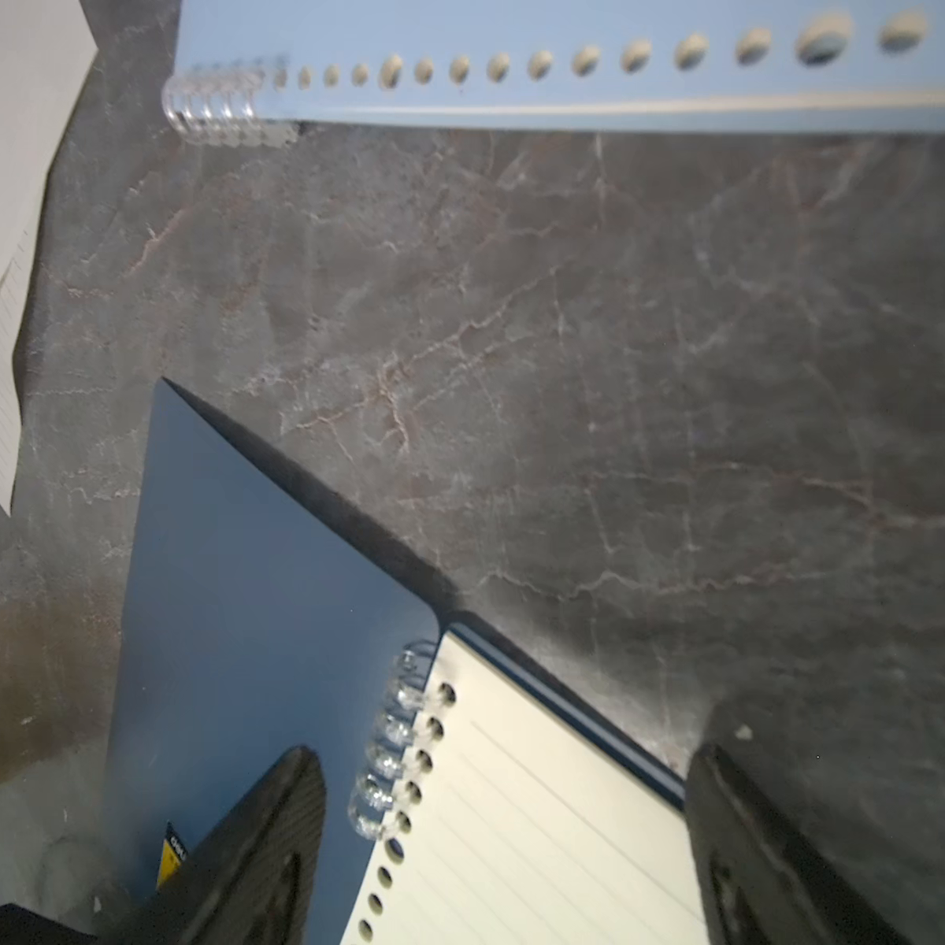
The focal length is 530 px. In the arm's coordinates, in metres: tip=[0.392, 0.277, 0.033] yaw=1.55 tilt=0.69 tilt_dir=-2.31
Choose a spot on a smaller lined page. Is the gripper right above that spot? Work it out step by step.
Smaller lined page: pixel (544, 848)
Where the gripper would land: (557, 723)
Gap right in the image ≈ -0.003 m
Gap up in the image ≈ -0.027 m
Image right, in the arm's axes = (cos(yaw), sin(yaw)) = (cos(1.55), sin(1.55)) = (0.021, 1.000)
Image up, in the arm's axes = (-sin(yaw), cos(yaw)) = (-1.000, 0.021)
Move = gap right × image right + gap up × image up = -0.003 × (0.021, 1.000) + (-0.027) × (-1.000, 0.021) = (0.027, -0.004) m
Goal = tip + move = (0.392, 0.277) + (0.027, -0.004) = (0.419, 0.273) m
Length of the move = √(0.027² + (-0.004)²) = 0.027 m
Lined up (within 0.02 m)? 0.027 ≥ 0.02, so no
